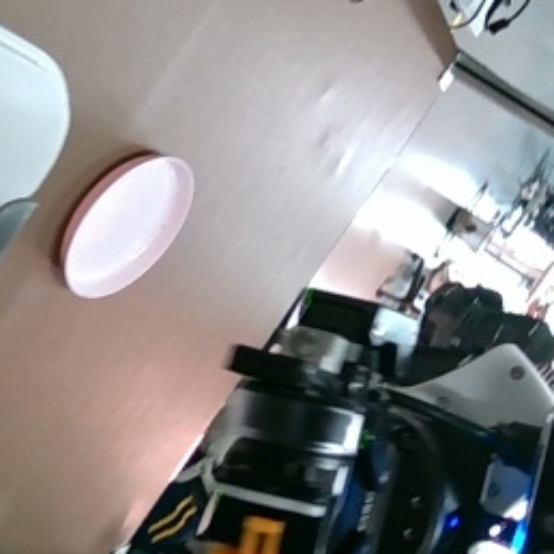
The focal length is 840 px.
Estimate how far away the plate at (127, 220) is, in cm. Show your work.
Real span ≈ 18.9 cm
Edges: (67, 282), (185, 164)
Span in pixels = √((185 − 67)² + (282 − 164)²) = 167 px
Depth = focal length × real span ÷ span in pixels = 840 × 18.9 ÷ 167 = 95.1 cm
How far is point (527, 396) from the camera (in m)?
0.325
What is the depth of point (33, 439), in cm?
108.7
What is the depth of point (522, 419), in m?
0.321
